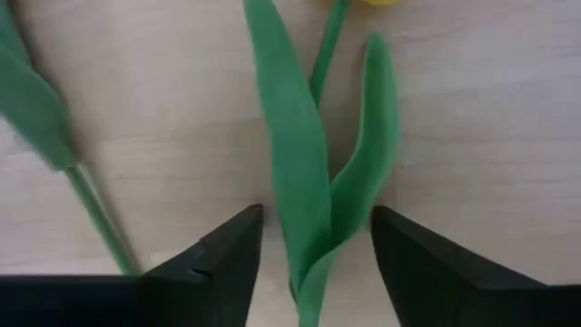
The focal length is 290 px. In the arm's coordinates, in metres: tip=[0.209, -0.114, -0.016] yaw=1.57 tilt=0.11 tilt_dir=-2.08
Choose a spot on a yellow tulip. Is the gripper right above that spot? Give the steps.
Yellow tulip: pixel (313, 173)
Where the gripper would land: (320, 215)
Offset right in the image: about -0.003 m
Offset up in the image: about 0.022 m
Image right, in the arm's axes = (cos(yaw), sin(yaw)) = (cos(1.57), sin(1.57)) = (0.001, 1.000)
Image up, in the arm's axes = (-sin(yaw), cos(yaw)) = (-1.000, 0.001)
Move = offset right * image right + offset up * image up = -0.003 * (0.001, 1.000) + 0.022 * (-1.000, 0.001) = (-0.022, -0.003) m
Goal = tip + move = (0.209, -0.114) + (-0.022, -0.003) = (0.187, -0.117) m
Distance to move = sqrt((-0.022)^2 + (-0.003)^2) = 0.022 m
Lined up (within 0.02 m)? 0.022 >= 0.02, so no
